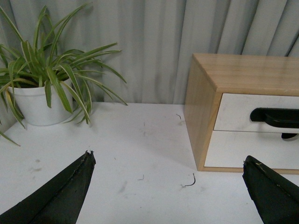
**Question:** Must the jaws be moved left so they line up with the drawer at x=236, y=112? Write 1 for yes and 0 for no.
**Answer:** 0

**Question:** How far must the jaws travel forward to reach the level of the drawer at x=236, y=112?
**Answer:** Close to 8.8 inches.

